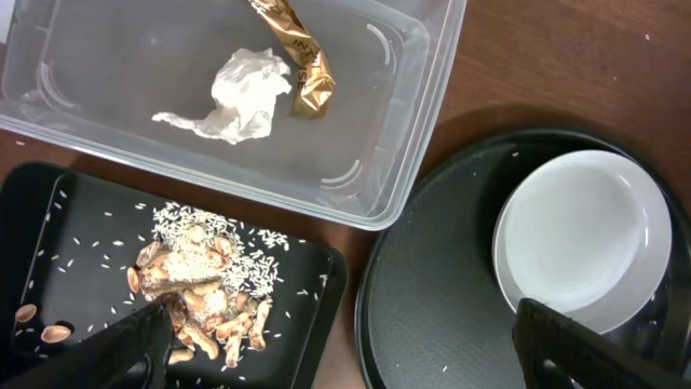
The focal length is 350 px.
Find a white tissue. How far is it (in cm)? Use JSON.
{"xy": [248, 85], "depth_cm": 26.1}
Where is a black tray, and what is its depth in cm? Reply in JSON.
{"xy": [433, 311], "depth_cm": 35.1}
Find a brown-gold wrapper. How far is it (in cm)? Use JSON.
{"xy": [315, 80], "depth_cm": 28.5}
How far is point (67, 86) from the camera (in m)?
0.29
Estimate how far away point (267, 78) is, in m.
0.27
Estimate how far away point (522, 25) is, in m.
0.34
